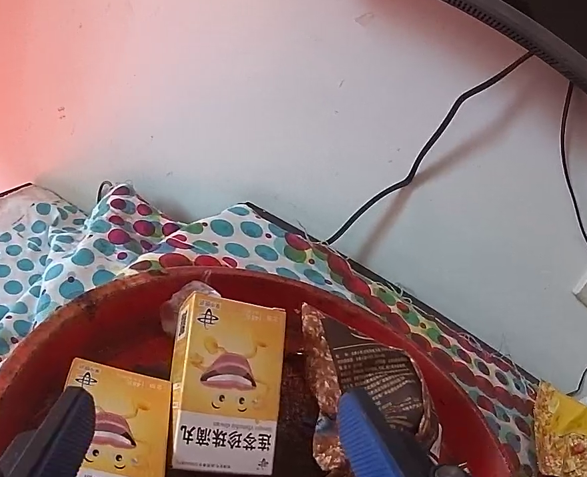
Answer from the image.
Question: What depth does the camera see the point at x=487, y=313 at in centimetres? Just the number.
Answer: 46.4

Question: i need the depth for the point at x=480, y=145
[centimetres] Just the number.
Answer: 41.1

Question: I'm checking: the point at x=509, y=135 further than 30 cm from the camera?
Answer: Yes.

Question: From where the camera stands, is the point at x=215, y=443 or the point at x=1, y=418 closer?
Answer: point at x=1, y=418

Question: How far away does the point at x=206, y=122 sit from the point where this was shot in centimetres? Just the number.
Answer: 48.8

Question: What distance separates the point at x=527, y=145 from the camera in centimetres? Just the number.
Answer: 39.3

